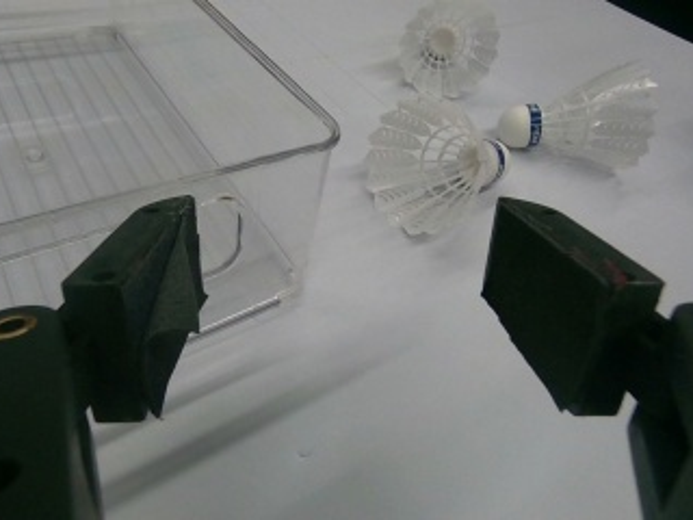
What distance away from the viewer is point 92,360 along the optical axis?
0.240 feet

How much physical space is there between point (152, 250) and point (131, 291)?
1.1cm

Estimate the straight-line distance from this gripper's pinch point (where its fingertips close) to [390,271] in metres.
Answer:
0.107

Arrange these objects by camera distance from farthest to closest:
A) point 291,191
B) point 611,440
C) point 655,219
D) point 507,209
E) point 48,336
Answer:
point 655,219, point 611,440, point 291,191, point 507,209, point 48,336

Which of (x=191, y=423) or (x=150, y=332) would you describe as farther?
(x=191, y=423)

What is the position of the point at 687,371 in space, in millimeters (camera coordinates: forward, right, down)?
(66, 46, 15)

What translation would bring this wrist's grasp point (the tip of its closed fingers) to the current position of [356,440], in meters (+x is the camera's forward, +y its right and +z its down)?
(0.049, 0.004, 0.065)

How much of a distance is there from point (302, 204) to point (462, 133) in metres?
0.106

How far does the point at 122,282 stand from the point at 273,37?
0.323 metres

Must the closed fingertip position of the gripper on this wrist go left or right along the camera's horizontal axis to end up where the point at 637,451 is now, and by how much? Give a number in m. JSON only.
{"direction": "right", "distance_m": 0.045}

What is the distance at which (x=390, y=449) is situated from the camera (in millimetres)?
157

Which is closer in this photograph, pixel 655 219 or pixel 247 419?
pixel 247 419

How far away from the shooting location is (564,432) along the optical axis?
6.91 inches

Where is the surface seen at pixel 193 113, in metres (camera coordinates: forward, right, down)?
(0.264, -0.087, -0.083)

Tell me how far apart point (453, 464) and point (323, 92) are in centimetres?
23.8

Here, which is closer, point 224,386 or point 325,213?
point 224,386

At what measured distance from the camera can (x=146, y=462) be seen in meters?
0.138

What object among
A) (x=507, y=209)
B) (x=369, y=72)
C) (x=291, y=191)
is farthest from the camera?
(x=369, y=72)

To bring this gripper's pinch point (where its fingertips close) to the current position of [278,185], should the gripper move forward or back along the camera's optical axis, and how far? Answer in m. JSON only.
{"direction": "forward", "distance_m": 0.028}

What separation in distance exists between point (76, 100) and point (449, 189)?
0.206 meters

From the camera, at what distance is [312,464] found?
0.487ft

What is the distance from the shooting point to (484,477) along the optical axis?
158 mm

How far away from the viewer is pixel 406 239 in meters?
0.228

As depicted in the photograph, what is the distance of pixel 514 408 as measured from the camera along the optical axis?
178mm

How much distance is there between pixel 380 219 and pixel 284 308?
74 mm

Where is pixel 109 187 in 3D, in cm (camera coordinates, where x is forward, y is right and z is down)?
(21.2, -11.0, -3.4)

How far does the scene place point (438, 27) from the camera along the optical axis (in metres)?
0.318
